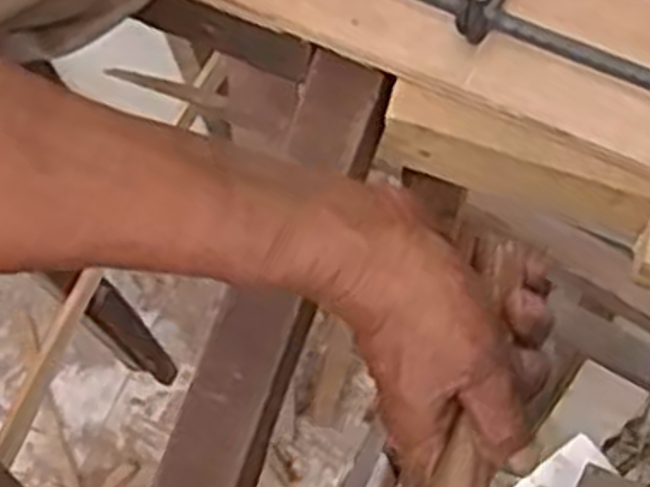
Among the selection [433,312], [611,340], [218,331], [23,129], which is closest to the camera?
[23,129]

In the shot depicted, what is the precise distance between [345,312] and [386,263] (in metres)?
0.027

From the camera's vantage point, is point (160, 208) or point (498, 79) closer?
point (160, 208)

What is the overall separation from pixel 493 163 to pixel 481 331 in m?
0.225

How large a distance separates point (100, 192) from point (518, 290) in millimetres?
182

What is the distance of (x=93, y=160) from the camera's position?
39.0 centimetres

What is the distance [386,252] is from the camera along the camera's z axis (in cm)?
42.9

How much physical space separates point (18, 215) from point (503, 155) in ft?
1.077

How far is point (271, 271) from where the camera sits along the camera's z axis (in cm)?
42.2

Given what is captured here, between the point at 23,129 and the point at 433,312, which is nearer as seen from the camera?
the point at 23,129

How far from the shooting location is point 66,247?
394 mm

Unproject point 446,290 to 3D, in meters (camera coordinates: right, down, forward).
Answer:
(0.049, 0.019, 0.432)

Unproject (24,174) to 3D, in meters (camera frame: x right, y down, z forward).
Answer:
(-0.101, -0.023, 0.380)

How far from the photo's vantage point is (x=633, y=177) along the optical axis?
0.614 m

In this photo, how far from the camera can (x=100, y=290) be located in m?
2.758

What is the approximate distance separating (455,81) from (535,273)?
188mm

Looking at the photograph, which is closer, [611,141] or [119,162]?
[119,162]

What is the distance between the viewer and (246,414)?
1.950 feet

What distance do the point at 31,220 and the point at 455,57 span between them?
31.8 centimetres

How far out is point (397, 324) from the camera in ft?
1.426

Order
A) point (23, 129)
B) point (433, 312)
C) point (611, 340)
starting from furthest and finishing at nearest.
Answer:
point (611, 340) > point (433, 312) > point (23, 129)

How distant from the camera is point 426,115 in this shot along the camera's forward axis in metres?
0.635

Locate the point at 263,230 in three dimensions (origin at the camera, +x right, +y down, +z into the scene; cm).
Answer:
(-2.3, -0.5, 41.6)
